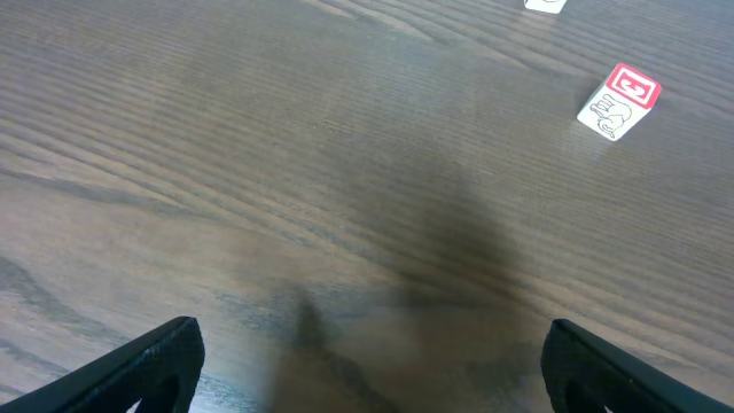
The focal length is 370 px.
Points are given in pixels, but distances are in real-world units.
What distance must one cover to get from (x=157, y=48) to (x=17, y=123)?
88 mm

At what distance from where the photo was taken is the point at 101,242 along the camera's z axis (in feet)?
0.590

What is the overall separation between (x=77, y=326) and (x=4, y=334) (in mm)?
28

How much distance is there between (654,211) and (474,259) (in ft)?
0.400

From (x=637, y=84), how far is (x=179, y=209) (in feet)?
0.911

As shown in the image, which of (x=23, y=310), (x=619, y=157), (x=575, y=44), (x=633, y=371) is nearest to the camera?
(x=633, y=371)

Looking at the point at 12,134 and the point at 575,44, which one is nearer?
the point at 12,134

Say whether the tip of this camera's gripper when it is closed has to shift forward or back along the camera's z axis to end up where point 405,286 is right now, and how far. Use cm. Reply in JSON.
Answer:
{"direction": "forward", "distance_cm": 9.0}

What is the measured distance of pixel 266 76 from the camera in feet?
0.787

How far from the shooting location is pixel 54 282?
6.66 inches

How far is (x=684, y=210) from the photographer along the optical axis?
22.5cm

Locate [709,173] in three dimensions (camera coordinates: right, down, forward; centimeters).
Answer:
(22.1, -2.2, 24.0)

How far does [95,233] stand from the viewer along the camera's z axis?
0.182 m

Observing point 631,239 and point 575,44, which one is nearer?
point 631,239

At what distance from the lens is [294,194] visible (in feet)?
0.664

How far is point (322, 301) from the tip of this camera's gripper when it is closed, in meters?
0.086

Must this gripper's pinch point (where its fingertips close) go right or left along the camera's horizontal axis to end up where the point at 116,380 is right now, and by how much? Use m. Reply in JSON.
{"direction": "left", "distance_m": 0.044}

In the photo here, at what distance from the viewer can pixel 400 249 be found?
0.194 m

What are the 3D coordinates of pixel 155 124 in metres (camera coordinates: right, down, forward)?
(-0.124, -0.048, 0.214)

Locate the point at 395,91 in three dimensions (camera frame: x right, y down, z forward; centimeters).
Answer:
(1.6, -7.7, 24.5)

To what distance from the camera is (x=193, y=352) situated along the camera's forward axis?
9.3 cm

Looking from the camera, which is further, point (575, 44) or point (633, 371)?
point (575, 44)

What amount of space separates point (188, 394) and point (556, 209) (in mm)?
202

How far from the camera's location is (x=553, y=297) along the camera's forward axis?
0.625 feet

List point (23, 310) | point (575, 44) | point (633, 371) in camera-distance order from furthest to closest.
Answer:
point (575, 44) → point (23, 310) → point (633, 371)

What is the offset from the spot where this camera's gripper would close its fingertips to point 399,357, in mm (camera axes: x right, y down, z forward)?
(14, 35, 74)

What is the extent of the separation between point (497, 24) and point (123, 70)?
0.267 metres
